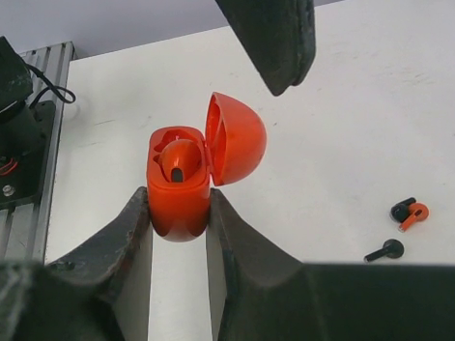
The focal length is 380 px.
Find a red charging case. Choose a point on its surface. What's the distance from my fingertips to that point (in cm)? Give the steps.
Where the fingertips would meet: pixel (181, 196), depth: about 14.9 cm
Red charging case: pixel (184, 158), depth: about 11.8 cm
Ahead = object depth - fingertip depth = 11.8 - 14.9 = -3.1 cm
Right of the fingertips: about 0.1 cm
Down from the fingertips: about -1.5 cm
Distance = sqrt(ahead^2 + right^2 + down^2) = sqrt((-3.1)^2 + 0.1^2 + (-1.5)^2) = 3.4 cm
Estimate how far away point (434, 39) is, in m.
0.537
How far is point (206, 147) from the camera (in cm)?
12.6
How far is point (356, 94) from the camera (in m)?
0.471
